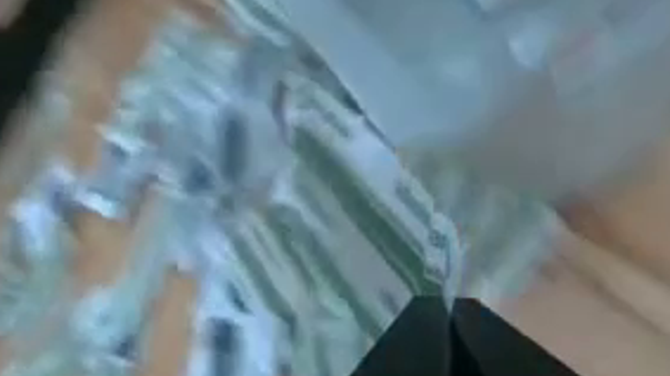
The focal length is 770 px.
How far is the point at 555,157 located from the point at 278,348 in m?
0.152

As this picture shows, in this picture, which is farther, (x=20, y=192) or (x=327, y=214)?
(x=20, y=192)

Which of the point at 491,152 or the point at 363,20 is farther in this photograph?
the point at 363,20

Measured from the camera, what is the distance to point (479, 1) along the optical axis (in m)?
0.309

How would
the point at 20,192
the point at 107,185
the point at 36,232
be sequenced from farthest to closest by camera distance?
the point at 20,192 > the point at 36,232 > the point at 107,185

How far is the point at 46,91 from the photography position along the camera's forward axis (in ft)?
1.867

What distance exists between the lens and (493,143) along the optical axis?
20.2 cm

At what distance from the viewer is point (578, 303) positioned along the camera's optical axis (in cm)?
24.2

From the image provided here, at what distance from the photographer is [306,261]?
0.328m

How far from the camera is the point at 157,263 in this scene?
402 millimetres

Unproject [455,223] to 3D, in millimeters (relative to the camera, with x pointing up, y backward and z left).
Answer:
(-13, -283, -45)

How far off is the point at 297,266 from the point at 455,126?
0.151 metres

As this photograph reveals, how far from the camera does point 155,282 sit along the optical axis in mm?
398

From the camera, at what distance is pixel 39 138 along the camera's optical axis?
55.2 cm

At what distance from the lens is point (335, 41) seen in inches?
9.95

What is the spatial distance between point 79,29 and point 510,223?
0.409 m

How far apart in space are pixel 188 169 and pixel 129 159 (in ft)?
0.206

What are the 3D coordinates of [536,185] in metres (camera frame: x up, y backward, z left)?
(0.001, -0.242, -0.065)

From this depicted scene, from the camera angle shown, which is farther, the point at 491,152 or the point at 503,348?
the point at 491,152

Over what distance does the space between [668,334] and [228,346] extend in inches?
7.57

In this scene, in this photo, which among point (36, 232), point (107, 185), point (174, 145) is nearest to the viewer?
point (174, 145)

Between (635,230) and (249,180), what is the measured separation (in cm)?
19.2

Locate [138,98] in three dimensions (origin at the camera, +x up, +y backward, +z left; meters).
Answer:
(0.054, -0.471, 0.118)
